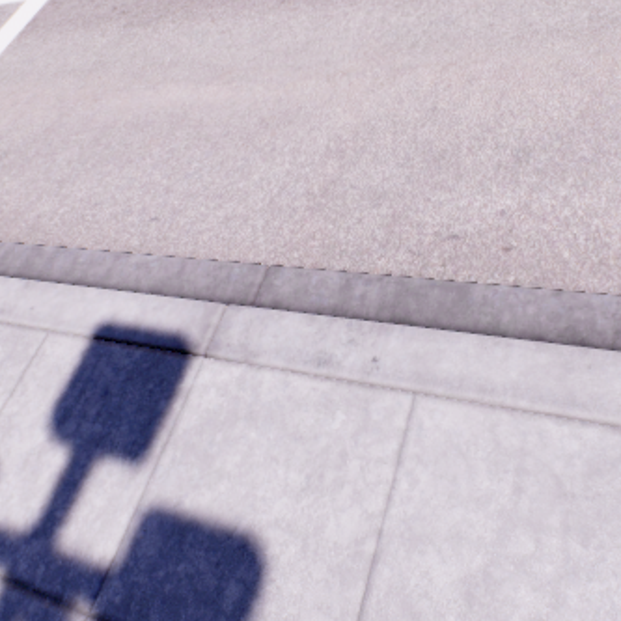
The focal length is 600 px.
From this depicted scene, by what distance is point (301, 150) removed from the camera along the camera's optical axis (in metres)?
4.41

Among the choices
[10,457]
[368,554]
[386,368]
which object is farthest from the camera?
[10,457]

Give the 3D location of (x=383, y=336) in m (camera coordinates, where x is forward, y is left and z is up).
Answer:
(3.04, -0.38, -0.12)

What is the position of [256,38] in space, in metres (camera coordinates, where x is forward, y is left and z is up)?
(5.43, 0.50, 2.58)

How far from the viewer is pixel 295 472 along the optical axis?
2934mm

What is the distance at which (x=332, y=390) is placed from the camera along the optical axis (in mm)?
3049

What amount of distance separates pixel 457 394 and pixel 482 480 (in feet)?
1.24

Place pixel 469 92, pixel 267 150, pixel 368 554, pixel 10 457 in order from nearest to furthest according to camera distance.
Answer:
1. pixel 368 554
2. pixel 10 457
3. pixel 469 92
4. pixel 267 150

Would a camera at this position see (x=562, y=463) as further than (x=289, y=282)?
No

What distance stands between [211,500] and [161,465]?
1.23ft

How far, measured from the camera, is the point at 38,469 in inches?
141

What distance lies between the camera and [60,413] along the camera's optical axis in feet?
12.2

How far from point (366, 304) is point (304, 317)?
0.38 metres

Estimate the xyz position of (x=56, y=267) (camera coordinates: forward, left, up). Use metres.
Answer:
(4.74, 1.86, 0.36)

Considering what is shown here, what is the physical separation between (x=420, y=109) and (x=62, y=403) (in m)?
2.98

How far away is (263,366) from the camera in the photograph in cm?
328

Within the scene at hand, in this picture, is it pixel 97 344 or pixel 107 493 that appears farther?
pixel 97 344

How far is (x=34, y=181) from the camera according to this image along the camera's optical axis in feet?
18.4

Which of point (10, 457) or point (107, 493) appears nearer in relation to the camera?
point (107, 493)

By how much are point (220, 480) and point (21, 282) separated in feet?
7.61

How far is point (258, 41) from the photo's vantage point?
212 inches

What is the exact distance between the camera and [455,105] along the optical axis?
13.1 feet

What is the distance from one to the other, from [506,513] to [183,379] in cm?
184
